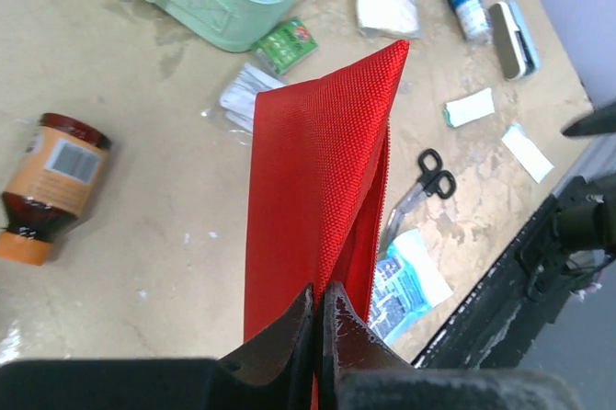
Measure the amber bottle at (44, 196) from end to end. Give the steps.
Real size ≈ 9.8 cm
Endpoints: (12, 260), (83, 123)
Size in pixels = sqrt((83 - 12)^2 + (260 - 123)^2) = 154 px
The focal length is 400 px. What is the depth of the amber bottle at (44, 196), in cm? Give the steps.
Depth = focal length * real size / size in pixels = 400 * 9.8 / 154 = 25.5 cm
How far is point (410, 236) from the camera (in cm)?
40.8
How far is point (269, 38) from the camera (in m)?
0.36
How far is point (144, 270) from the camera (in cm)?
30.9
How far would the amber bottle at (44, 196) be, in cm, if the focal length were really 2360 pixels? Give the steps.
Depth = focal length * real size / size in pixels = 2360 * 9.8 / 154 = 150.2 cm
